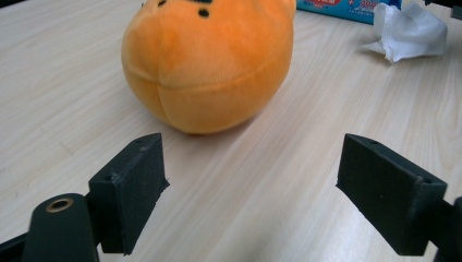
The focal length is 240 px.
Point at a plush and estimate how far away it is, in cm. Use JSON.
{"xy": [210, 60], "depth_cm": 14.0}
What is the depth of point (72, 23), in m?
0.304
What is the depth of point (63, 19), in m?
0.309
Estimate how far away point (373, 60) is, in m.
0.284
